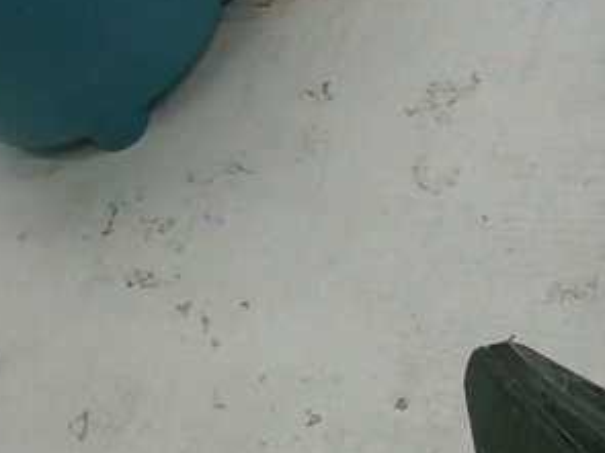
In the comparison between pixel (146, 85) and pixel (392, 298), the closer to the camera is pixel (392, 298).
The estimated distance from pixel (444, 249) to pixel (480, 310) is 36 millimetres.
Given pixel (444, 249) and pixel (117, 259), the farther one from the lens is pixel (117, 259).
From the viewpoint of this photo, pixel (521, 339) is 343 millimetres away.
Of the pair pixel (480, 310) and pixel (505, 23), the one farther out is pixel (505, 23).
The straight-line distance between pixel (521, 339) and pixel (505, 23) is 174 millimetres.
